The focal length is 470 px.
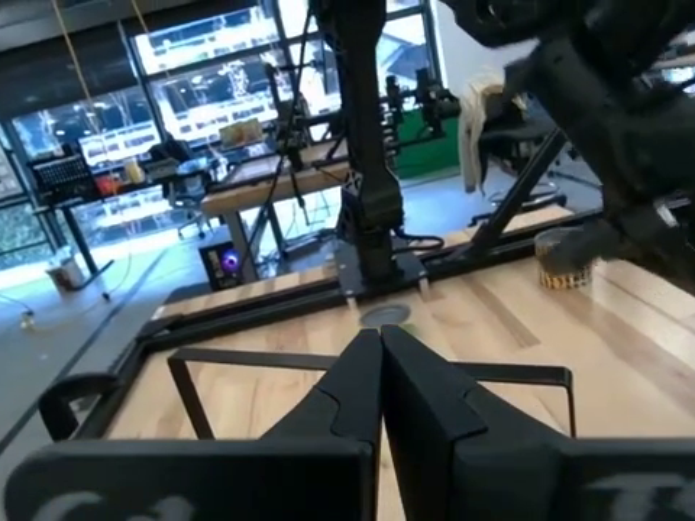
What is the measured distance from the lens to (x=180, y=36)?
13.916 ft

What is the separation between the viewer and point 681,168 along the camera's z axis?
0.283 m

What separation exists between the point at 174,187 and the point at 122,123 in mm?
943

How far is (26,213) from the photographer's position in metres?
4.178

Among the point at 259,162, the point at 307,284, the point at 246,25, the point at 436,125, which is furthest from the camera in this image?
the point at 246,25

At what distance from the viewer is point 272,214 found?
3070 millimetres

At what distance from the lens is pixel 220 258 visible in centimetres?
266.8

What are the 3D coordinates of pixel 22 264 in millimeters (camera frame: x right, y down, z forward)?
(-3077, 34, 4305)

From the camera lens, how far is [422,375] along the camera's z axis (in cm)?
7.9

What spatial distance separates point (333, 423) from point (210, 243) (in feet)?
8.981

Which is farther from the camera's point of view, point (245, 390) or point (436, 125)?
point (436, 125)

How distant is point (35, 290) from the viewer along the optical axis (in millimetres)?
4204

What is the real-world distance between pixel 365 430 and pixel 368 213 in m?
0.573

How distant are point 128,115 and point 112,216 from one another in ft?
3.129

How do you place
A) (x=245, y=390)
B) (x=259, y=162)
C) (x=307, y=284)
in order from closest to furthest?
1. (x=245, y=390)
2. (x=307, y=284)
3. (x=259, y=162)

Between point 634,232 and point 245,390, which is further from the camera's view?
point 245,390

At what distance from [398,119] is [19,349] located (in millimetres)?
2874

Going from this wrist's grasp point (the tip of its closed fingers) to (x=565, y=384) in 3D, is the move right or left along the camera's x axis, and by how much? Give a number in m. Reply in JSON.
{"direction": "right", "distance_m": 0.074}

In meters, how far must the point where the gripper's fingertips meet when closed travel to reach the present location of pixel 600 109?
0.278

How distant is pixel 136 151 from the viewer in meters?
4.383

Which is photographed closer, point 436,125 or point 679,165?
point 679,165

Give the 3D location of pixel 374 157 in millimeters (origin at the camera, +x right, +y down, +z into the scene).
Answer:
(34, -133, 606)

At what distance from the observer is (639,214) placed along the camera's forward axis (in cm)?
30.2

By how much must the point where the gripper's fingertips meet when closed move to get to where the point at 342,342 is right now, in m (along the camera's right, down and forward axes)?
(-0.014, 0.083, 0.484)

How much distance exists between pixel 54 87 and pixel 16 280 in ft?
6.182

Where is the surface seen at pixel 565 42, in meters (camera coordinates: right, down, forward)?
(0.143, -0.143, 0.310)

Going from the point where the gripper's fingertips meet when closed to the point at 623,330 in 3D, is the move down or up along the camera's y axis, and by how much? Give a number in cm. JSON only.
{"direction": "down", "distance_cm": 5.2}
